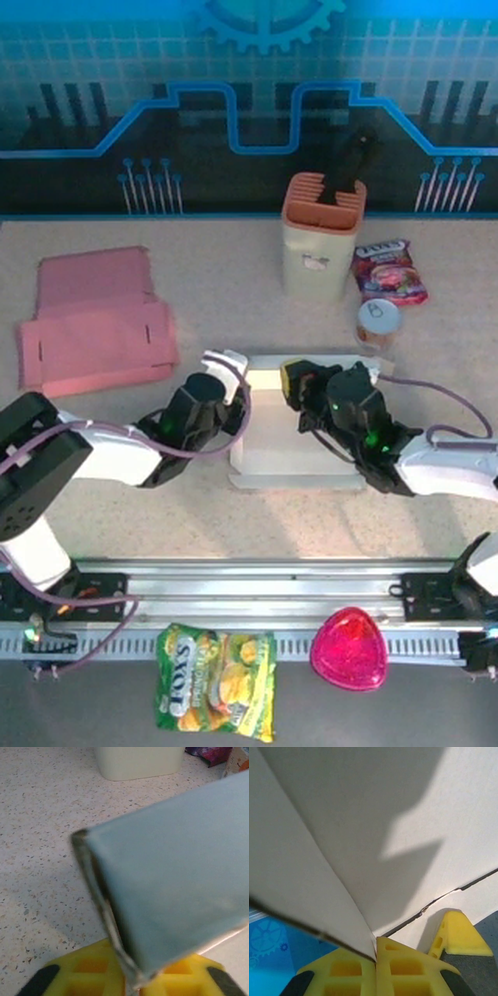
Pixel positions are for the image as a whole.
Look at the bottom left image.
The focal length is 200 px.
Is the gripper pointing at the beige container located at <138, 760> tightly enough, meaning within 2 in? no
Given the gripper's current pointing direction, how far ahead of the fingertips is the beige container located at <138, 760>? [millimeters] 226 mm
